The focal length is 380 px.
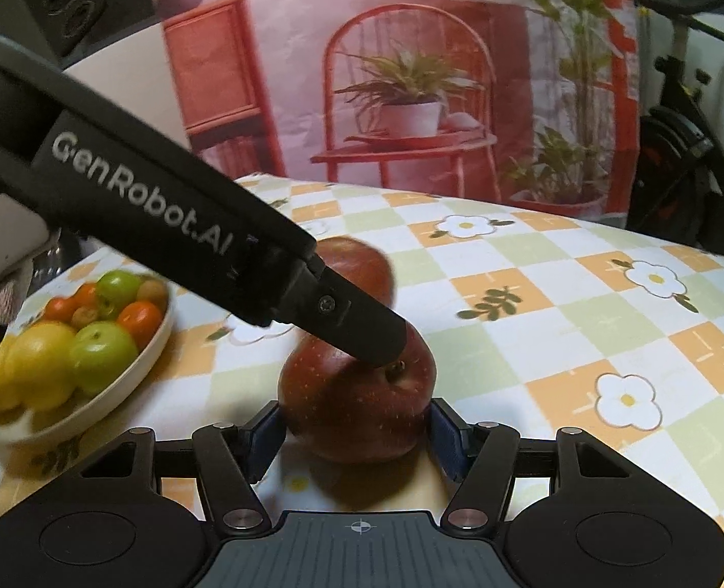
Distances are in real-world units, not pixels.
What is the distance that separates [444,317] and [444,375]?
0.051m

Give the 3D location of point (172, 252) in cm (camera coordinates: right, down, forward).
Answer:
(-4.0, -0.9, 7.3)

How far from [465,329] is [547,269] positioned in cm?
10.0

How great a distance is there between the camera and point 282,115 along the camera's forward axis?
789 millimetres

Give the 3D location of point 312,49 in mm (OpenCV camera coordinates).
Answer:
(-106, -545, 716)

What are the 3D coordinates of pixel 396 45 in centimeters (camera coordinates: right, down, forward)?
(7.8, -56.6, 73.0)

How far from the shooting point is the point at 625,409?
0.149 metres

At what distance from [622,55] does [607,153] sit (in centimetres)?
31.4

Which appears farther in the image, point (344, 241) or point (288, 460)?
point (344, 241)

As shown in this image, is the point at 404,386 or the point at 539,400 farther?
the point at 539,400

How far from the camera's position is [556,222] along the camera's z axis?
0.340 meters

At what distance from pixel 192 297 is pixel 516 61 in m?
0.910

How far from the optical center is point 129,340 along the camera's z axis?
209mm

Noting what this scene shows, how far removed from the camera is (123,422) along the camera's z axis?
7.41 inches

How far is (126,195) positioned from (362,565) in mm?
77

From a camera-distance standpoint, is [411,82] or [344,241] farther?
[411,82]

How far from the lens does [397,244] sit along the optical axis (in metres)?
0.333

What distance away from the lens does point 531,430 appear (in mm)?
154

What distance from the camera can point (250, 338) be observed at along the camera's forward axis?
0.244 m

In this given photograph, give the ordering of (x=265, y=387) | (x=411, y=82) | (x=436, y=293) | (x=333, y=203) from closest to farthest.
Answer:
(x=265, y=387), (x=436, y=293), (x=333, y=203), (x=411, y=82)

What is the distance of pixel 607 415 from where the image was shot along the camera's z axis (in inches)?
5.88

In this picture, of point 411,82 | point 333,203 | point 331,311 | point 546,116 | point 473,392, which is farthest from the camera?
point 546,116

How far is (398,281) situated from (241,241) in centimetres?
20.8
